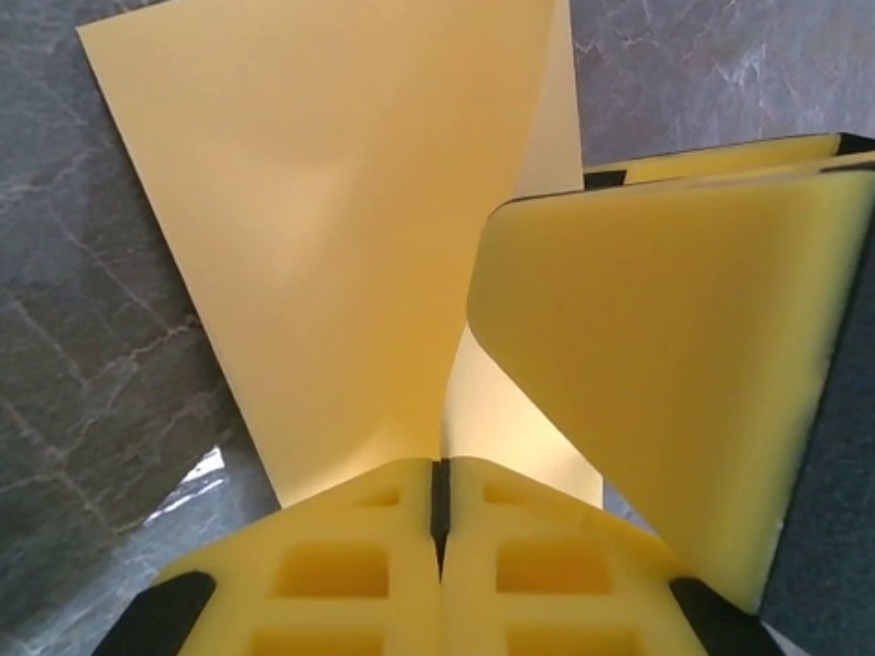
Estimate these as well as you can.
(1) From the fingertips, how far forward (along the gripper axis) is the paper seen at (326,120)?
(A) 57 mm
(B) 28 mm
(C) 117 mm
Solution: B
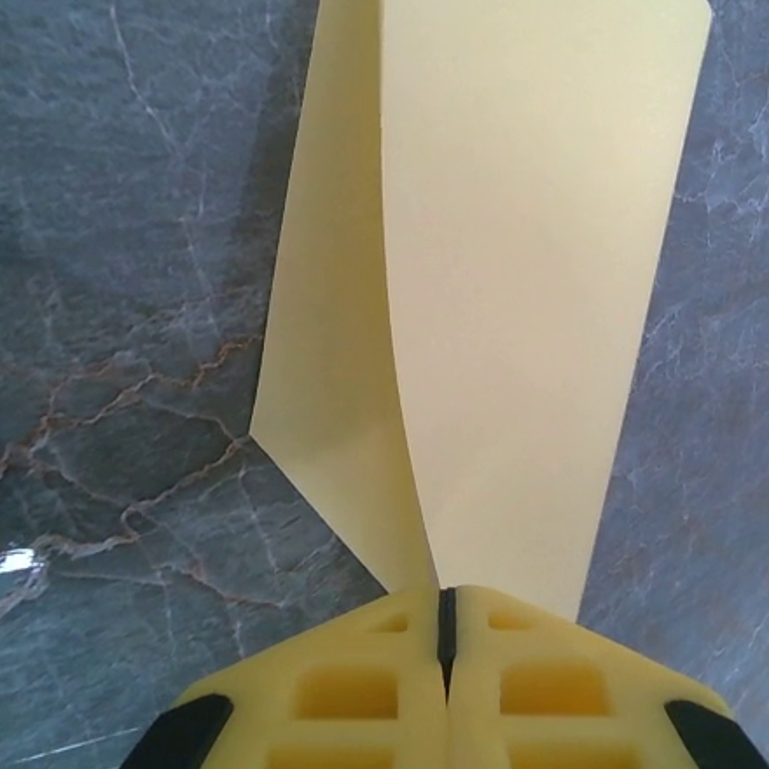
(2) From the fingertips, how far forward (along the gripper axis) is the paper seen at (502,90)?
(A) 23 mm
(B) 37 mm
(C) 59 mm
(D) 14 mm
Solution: C
